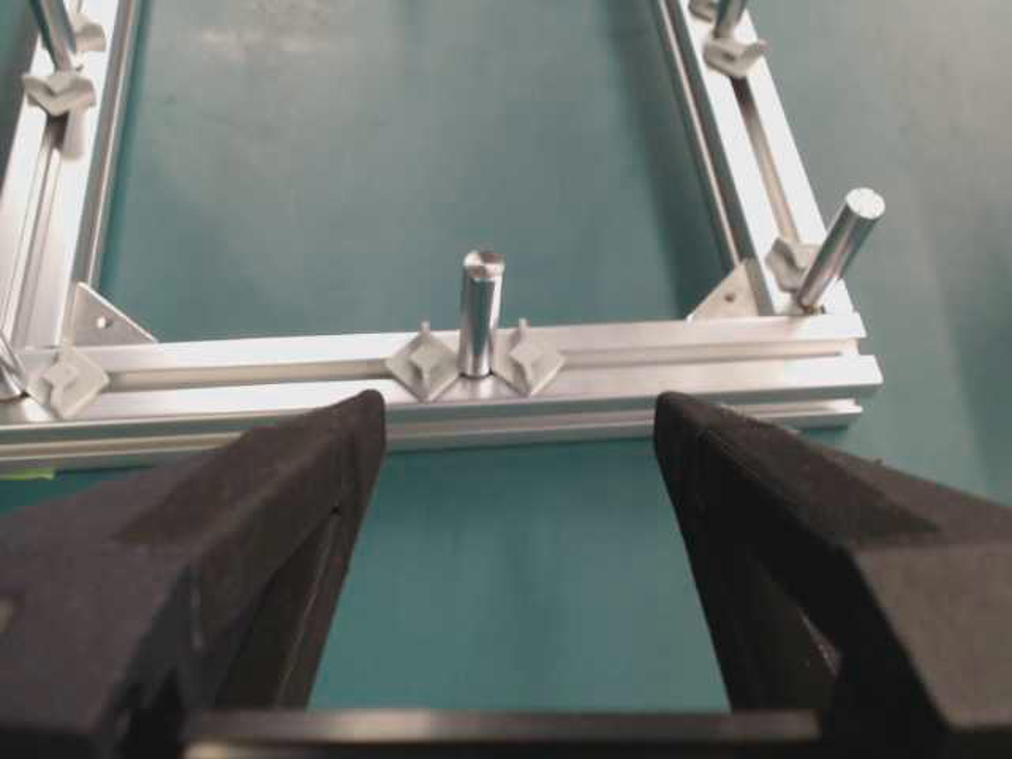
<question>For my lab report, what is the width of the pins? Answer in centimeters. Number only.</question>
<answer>1.1</answer>
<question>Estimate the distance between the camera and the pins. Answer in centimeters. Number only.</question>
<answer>30.0</answer>
